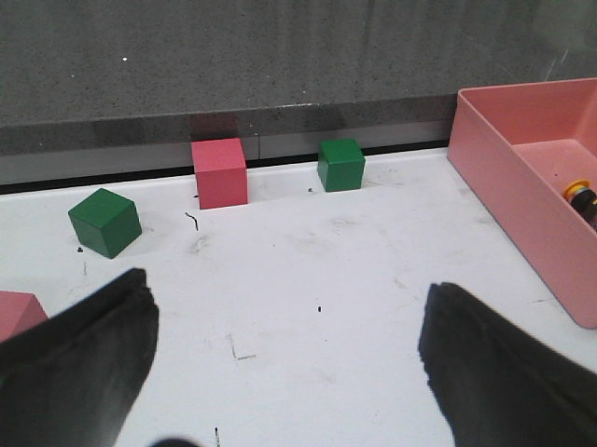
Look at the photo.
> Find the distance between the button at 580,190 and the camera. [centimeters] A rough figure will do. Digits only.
56
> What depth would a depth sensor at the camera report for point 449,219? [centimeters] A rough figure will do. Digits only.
57
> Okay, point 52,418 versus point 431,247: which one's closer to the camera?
point 52,418
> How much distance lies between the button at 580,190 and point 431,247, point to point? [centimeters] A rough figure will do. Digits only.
20
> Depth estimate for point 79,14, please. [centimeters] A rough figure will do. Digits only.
74
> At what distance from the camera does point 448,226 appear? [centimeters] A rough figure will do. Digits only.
56
